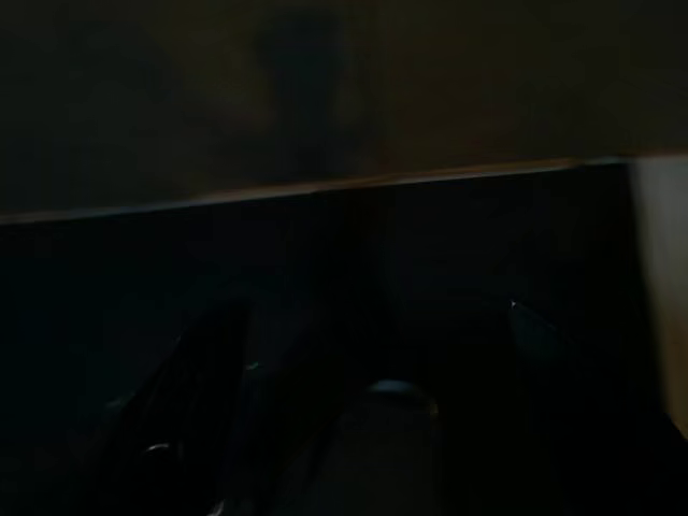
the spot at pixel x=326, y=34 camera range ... 33.0 cm.
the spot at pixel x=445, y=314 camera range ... 60.5 cm.
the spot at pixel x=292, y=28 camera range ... 32.3 cm.
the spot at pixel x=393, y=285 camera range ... 61.6 cm.
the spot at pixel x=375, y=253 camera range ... 60.9 cm.
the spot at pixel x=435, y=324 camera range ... 60.5 cm.
